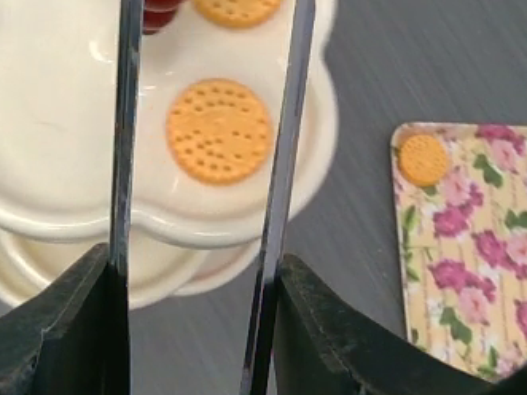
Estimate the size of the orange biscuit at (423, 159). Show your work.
Actual size ≈ 4.9 cm
Edge pixels: (423, 134), (423, 187)
Size in the image = 187 - 134 = 53 px
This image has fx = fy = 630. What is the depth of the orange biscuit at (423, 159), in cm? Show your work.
Distance from the camera = focal length · actual size / size in the image = 630 · 4.9 / 53 = 58.2 cm
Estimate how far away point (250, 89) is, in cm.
28.4
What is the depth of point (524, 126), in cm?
60.5
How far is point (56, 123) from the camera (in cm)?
27.3
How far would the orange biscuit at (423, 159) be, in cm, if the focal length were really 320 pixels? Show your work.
Distance from the camera = focal length · actual size / size in the image = 320 · 4.9 / 53 = 29.6 cm
